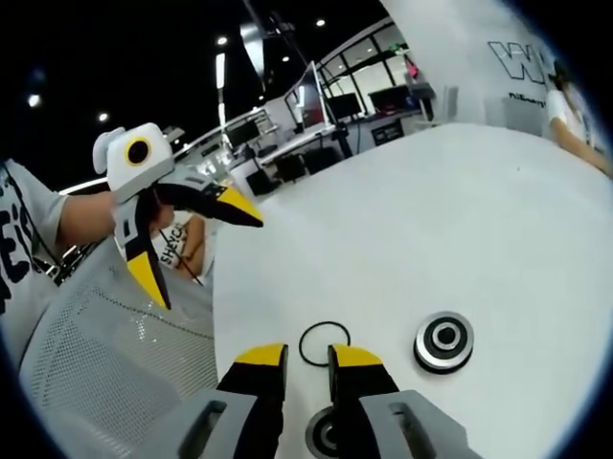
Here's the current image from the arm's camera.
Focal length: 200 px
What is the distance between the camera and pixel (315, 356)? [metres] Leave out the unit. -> 0.146
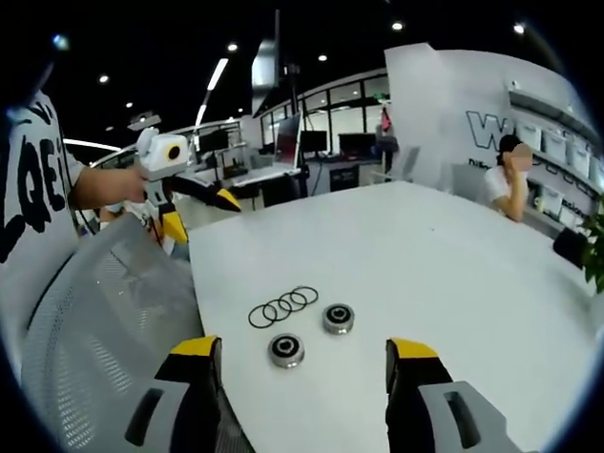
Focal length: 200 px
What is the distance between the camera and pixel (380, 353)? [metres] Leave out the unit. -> 0.196
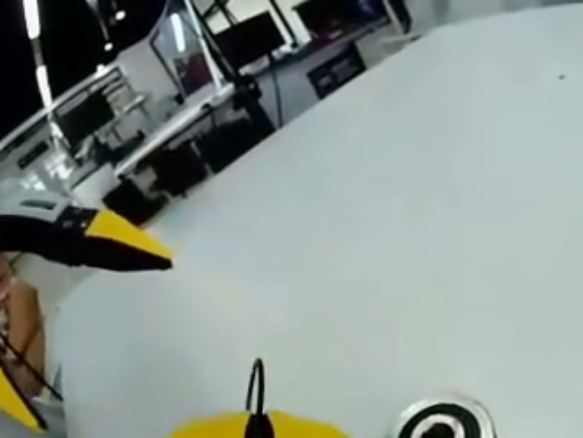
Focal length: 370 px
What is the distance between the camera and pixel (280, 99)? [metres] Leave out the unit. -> 2.097
